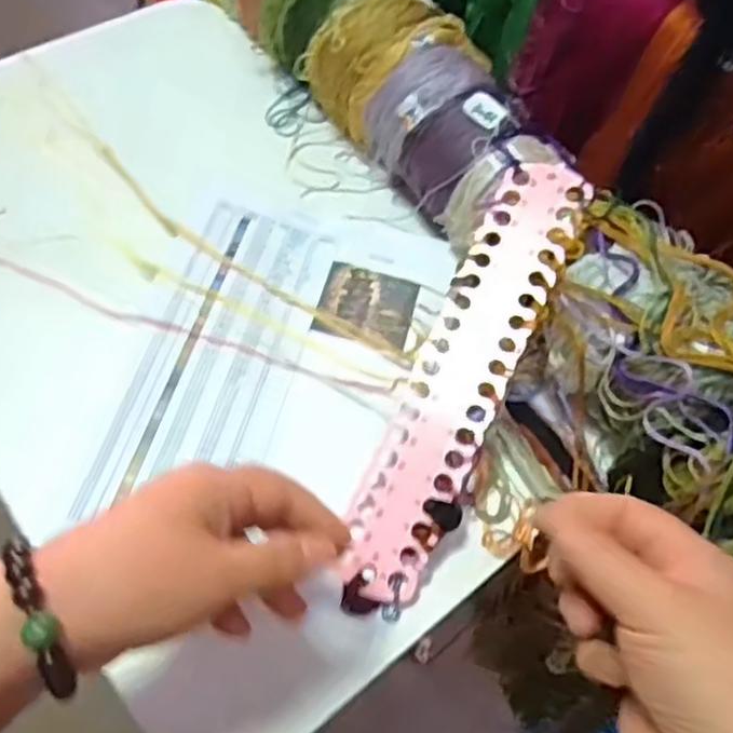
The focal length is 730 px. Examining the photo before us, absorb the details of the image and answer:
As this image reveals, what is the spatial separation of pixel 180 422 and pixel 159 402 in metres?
0.022

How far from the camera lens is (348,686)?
408 mm

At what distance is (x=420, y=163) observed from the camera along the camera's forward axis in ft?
1.796

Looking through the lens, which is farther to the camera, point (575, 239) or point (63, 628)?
point (575, 239)

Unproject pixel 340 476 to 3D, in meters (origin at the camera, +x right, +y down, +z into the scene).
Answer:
(-0.016, 0.069, 0.462)

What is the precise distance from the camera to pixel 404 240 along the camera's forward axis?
0.572 meters

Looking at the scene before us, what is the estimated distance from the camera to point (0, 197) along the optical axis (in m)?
0.553

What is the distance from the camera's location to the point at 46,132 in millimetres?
581

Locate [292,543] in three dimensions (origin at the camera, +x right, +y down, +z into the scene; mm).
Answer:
(-32, 76, 318)

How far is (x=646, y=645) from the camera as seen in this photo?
0.277 metres

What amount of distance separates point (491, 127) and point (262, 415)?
25.4cm

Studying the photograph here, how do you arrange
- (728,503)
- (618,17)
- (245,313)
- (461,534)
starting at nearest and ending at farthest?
(728,503)
(461,534)
(245,313)
(618,17)

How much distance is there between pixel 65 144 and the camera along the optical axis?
0.576 meters

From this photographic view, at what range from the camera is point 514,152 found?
0.502 metres

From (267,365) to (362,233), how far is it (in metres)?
0.140

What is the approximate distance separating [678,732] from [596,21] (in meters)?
0.529

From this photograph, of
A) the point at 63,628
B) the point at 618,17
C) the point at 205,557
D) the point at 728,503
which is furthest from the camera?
the point at 618,17

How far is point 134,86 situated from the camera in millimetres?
619

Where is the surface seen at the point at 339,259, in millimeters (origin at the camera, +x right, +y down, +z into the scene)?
(-21, -81, 557)

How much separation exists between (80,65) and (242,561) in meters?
0.508

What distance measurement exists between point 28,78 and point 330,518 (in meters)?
0.491

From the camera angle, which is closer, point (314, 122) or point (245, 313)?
point (245, 313)

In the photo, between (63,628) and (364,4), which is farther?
(364,4)
